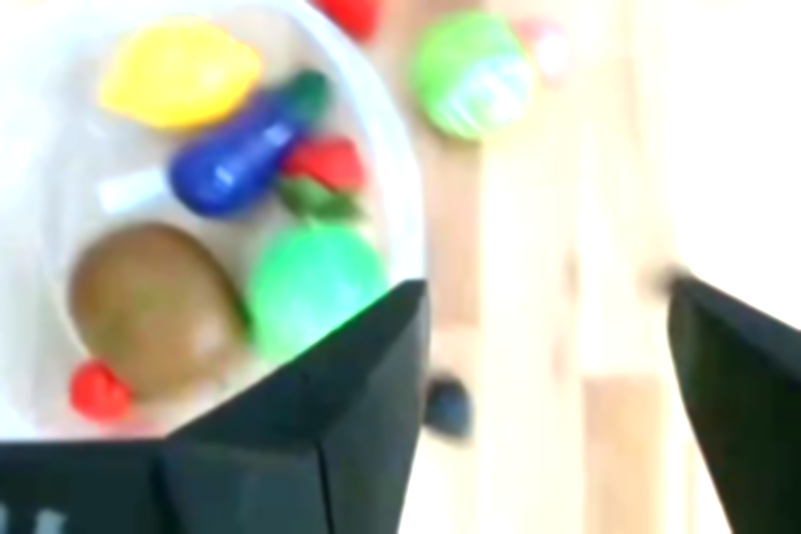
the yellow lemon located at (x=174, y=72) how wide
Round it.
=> ~0.05 m
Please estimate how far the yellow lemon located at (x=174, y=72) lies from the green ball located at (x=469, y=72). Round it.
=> ~0.11 m
